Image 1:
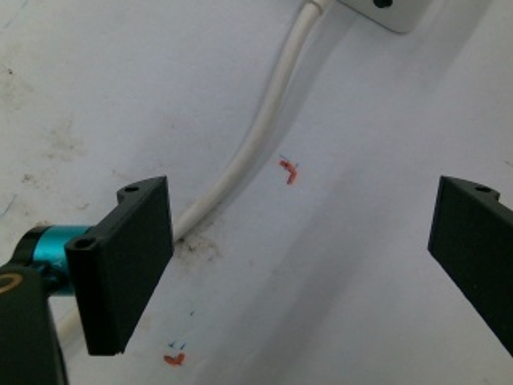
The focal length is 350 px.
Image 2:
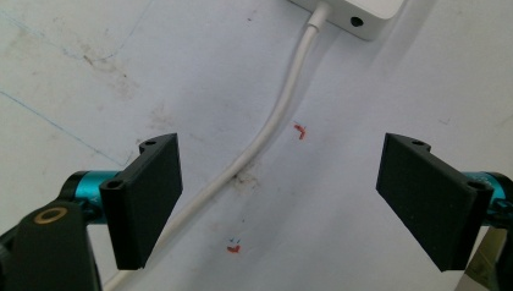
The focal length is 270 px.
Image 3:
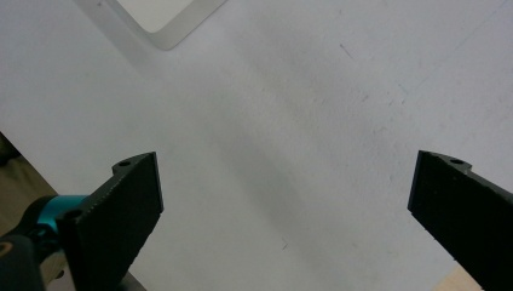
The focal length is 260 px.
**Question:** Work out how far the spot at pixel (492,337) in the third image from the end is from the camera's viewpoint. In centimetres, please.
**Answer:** The spot at pixel (492,337) in the third image from the end sits about 14.7 cm away.

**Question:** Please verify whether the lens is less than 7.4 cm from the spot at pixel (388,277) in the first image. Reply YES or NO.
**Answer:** NO

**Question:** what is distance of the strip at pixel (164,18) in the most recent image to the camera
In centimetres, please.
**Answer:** Maybe 17.2 cm.

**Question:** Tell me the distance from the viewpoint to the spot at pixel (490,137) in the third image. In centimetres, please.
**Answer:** The depth is 20.2 cm.

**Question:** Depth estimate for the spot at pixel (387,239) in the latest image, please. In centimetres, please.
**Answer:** Approximately 19.7 cm.

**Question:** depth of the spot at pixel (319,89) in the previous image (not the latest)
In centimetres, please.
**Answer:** 19.5 cm or so.

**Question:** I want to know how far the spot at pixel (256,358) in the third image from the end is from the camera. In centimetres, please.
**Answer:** 15.2 cm from the camera.

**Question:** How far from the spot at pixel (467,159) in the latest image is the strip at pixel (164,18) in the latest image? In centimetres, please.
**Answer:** I get 24.4 cm.

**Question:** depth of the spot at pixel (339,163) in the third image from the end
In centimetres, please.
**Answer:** 15.7 cm from the camera.

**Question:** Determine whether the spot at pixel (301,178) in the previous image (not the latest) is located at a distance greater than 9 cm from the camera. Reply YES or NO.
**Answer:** YES

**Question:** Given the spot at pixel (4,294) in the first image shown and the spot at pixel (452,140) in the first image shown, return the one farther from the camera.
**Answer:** The spot at pixel (452,140) in the first image shown is the more distant one.

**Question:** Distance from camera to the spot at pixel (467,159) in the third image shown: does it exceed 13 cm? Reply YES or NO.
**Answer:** YES

